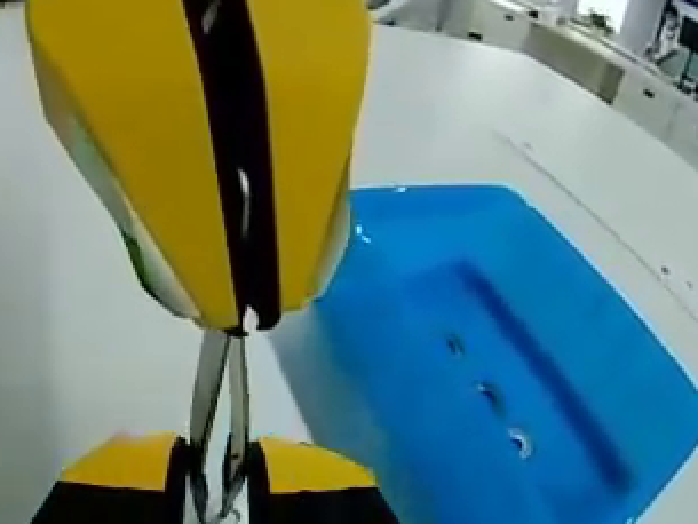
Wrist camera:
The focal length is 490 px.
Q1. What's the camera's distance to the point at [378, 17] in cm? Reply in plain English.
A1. Approximately 192.0 cm.

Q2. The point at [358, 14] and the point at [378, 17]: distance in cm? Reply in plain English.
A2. It's about 211.5 cm.

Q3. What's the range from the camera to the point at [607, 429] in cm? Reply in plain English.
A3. Close to 20.1 cm.

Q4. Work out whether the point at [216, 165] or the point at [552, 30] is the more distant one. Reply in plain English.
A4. The point at [552, 30] is deeper.

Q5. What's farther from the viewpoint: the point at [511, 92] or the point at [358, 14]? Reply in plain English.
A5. Farther: the point at [511, 92]

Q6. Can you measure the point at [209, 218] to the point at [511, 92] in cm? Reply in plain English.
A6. I get 72.1 cm.

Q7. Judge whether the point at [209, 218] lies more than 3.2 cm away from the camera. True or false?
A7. True.

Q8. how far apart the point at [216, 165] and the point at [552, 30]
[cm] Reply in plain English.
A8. Looks like 328.6 cm.

